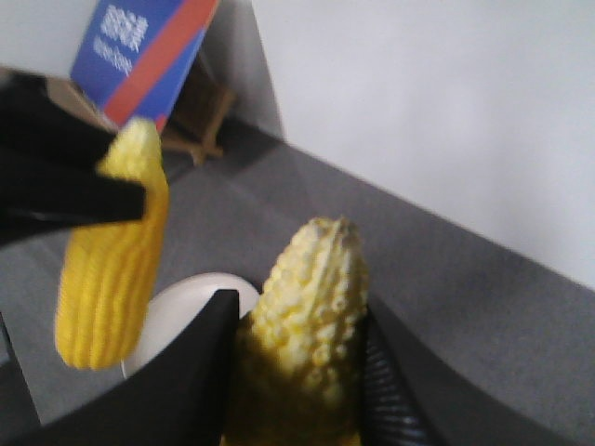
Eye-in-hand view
Q1. Does the spot at (516, 137) appear closer to the camera than the spot at (471, 421) in this picture? True or false?
A1. false

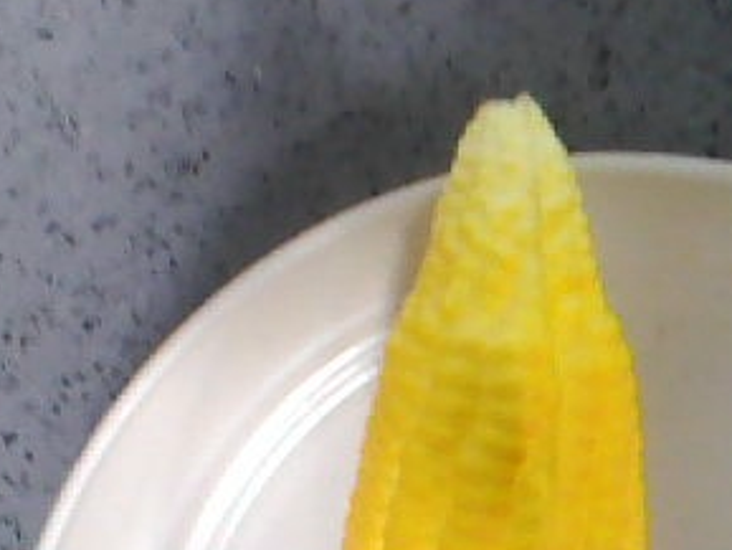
Q2. Does the spot at (654, 209) appear closer to the camera than the spot at (259, 148) in this picture? True or false?
A2. true

